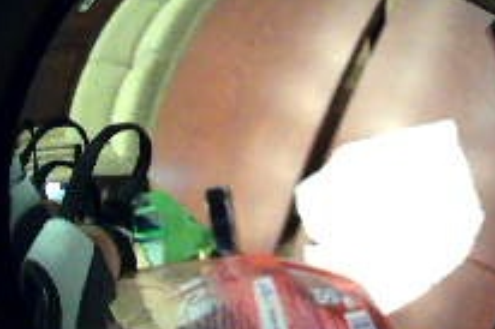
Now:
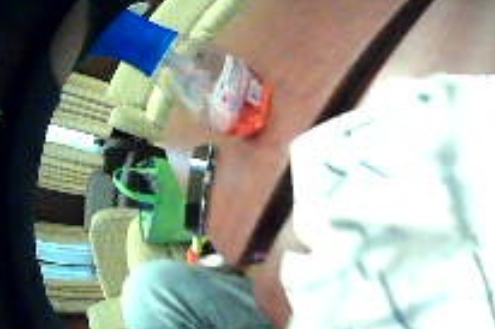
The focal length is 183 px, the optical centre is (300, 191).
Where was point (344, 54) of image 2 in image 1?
[312, 125]
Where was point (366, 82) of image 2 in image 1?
[326, 146]
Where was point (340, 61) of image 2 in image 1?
[309, 132]
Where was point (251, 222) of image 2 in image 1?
[273, 239]
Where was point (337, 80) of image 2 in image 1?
[310, 149]
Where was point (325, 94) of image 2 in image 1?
[304, 159]
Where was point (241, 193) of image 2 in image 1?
[261, 223]
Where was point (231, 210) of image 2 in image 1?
[256, 234]
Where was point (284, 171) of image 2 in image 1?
[288, 209]
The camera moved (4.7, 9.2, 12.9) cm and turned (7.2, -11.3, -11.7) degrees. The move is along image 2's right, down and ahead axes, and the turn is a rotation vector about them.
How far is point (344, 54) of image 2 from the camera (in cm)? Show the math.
Match in image 1: (312, 125)
Lens distortion: too large to triangulate
Depth by eye ≈ 16.9 cm
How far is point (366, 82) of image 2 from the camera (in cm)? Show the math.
Match in image 1: (326, 146)
Lens distortion: too large to triangulate
Depth by eye ≈ 17.5 cm
